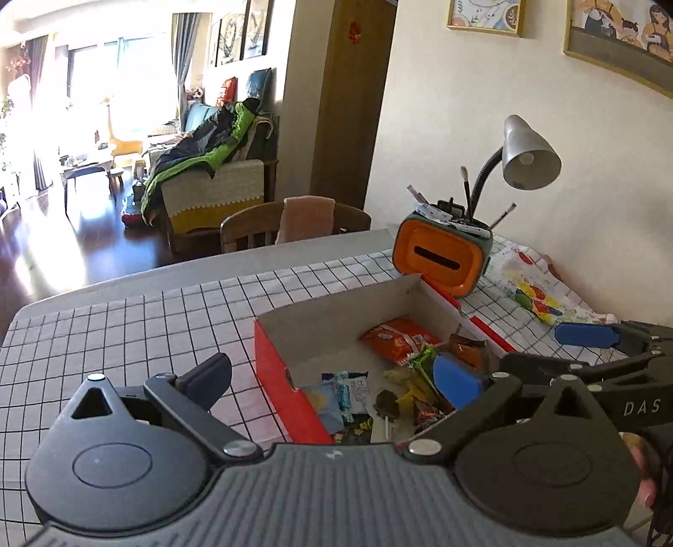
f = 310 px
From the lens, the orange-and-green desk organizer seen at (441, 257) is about 23.3 inches away.
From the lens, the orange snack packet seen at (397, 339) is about 17.3 inches away.
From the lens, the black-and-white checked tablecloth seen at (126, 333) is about 17.1 inches away.
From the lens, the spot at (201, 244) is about 79.3 inches away.
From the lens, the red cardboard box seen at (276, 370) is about 13.0 inches away.
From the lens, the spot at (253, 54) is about 81.4 inches away.
